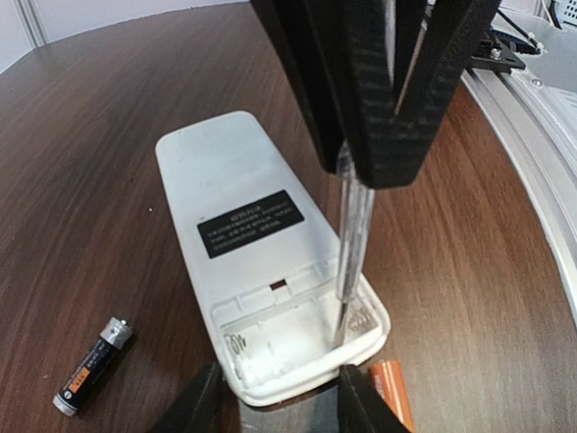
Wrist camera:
To grab the silvery-grey battery @ column 77, row 390, do I steer left or right?
Options: right | left
-> left
Looking at the image, how far left or right of the fingertips is the orange battery @ column 387, row 375?
Options: 3.3 cm right | 3.3 cm left
-> 3.3 cm right
